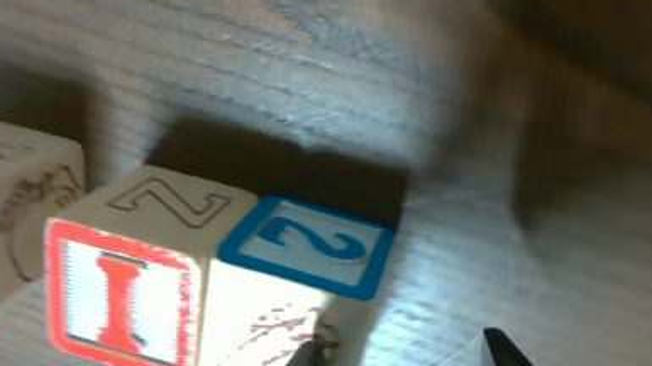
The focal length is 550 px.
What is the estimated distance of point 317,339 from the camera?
97 mm

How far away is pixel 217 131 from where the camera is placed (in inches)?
4.79

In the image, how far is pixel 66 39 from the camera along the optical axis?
4.86 inches

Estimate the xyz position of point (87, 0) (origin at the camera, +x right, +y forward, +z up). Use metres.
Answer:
(-0.049, 0.119, 0.038)

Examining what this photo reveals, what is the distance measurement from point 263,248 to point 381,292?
0.116ft

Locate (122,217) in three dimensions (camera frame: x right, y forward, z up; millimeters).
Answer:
(-37, 106, -6)

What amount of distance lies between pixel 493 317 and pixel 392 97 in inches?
2.13

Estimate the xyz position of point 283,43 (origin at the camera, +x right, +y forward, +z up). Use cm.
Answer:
(-0.8, 11.1, 2.8)

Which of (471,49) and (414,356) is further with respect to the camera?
(414,356)

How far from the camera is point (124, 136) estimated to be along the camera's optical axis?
0.13m

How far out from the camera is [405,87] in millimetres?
107

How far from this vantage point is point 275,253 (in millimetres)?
101

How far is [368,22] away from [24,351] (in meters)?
0.13

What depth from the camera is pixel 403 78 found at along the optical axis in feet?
0.35

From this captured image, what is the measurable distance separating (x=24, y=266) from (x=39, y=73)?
4.2 cm

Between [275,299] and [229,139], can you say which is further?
[229,139]

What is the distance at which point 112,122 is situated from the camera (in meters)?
0.13

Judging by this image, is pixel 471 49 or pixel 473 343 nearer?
pixel 471 49

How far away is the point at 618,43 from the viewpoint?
0.308 feet

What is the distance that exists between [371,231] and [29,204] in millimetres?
70
